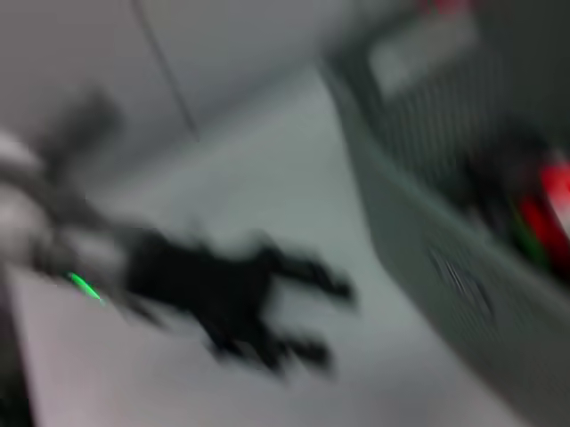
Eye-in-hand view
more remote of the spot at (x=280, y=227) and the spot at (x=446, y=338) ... the spot at (x=280, y=227)
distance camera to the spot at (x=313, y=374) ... 49cm
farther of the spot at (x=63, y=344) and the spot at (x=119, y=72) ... the spot at (x=119, y=72)
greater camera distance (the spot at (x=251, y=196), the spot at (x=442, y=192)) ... the spot at (x=251, y=196)
